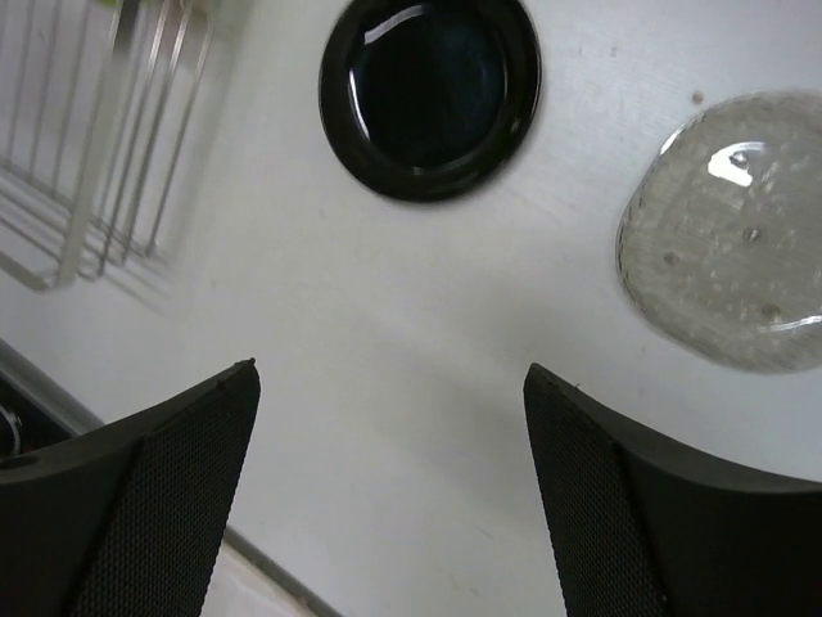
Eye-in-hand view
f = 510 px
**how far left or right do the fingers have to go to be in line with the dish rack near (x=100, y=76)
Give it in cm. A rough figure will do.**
27 cm left

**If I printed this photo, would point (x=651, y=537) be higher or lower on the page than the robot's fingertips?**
lower

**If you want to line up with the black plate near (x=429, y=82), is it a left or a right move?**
right

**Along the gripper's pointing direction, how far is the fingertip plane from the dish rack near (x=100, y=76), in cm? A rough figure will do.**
35 cm

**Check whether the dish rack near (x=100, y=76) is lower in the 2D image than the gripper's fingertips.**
no

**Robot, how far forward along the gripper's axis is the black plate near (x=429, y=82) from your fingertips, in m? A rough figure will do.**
0.25 m

